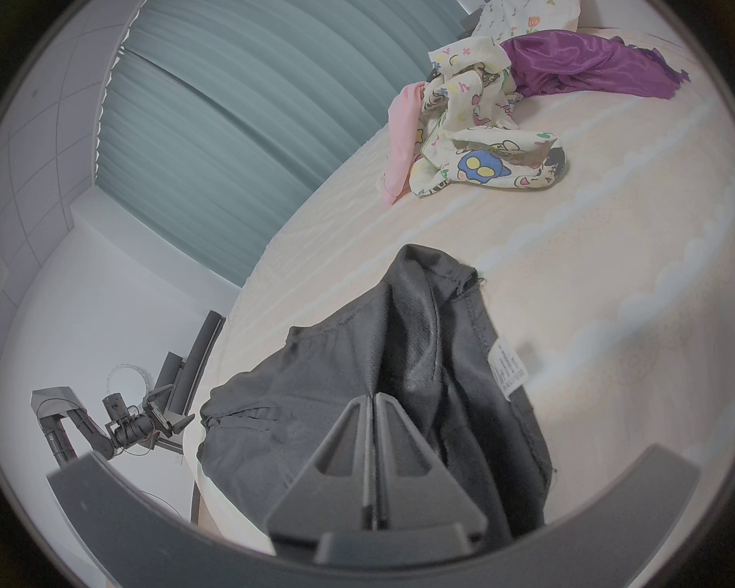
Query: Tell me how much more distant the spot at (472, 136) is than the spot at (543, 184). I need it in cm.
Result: Depth difference is 3.5 centimeters.
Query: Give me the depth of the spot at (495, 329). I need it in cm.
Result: Roughly 10.0 centimeters.
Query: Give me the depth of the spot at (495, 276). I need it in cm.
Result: 11.4 centimeters, roughly.
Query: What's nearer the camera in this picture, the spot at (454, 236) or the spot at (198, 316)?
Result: The spot at (454, 236) is nearer the lens.
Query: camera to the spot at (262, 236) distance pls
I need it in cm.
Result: The depth is 183.5 centimeters.
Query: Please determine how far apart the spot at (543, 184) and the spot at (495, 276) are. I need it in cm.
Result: That's roughly 8.2 centimeters.
